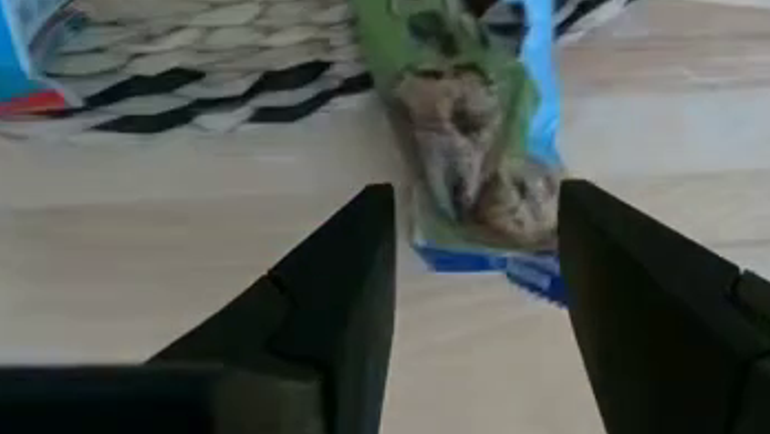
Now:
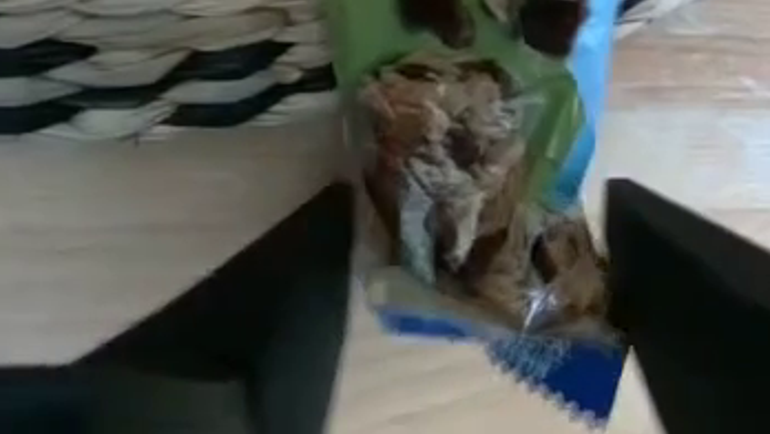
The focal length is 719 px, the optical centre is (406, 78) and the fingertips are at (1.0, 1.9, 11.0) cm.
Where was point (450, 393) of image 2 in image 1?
[483, 323]
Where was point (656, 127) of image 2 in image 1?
[611, 109]
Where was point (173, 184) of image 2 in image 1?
[257, 162]
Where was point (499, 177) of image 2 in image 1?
[488, 139]
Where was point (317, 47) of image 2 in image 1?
[352, 63]
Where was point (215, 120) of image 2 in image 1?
[282, 117]
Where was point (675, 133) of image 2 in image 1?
[629, 114]
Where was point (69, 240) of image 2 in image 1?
[186, 207]
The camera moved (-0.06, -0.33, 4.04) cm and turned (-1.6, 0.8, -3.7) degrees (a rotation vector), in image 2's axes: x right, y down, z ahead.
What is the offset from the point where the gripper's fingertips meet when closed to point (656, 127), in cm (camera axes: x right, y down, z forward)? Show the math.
Same point in image 1: (611, 109)
Lens distortion: small
Without the rotation = (611, 109) rotated by (1.6, -0.8, 3.7) degrees = (598, 102)
Disparity in x = 598 - 656 = -58 px
Pixels from centre = 598 - 406 = 192 px
Depth = (focal length * move right - pixels from centre * move ahead) / disparity = (719 * (-0.06) - 192 * 4.04) / (-58) = (-43.14 - 775.68) / (-58) = -818.82 / (-58) = 14.1 cm
Right of the camera = (x - centre x) * depth / focal length = (656 - 406) * 14.1 / 719 = 4.9 cm
Down from the camera = (y - centre y) * depth / focal length = (127 - 78) * 14.1 / 719 = 1.0 cm
Offset = (right, down, depth) - fingertips = (4.9, 1.0, 14.1) - (1.0, 1.9, 11.0) = (3.9, -0.9, 3.1) cm
Between the fingers? no
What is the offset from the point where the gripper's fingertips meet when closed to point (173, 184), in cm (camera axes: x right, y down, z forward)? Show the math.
Same point in image 1: (257, 162)
Lens distortion: small
Without the rotation = (257, 162) rotated by (1.6, -0.8, 3.7) degrees = (242, 132)
Disparity in x = 242 - 173 = 69 px
Pixels from centre = 242 - 406 = -164 px
Depth = (focal length * move right - pixels from centre * move ahead) / disparity = (719 * (-0.06) - (-164) * 4.04) / 69 = (-43.14 - (-662.56)) / 69 = 619.42 / 69 = 9.0 cm
Right of the camera = (x - centre x) * depth / focal length = (173 - 406) * 9.0 / 719 = -2.9 cm
Down from the camera = (y - centre y) * depth / focal length = (184 - 78) * 9.0 / 719 = 1.3 cm
Offset = (right, down, depth) - fingertips = (-2.9, 1.3, 9.0) - (1.0, 1.9, 11.0) = (-3.9, -0.6, -2.0) cm
Between the fingers? maybe
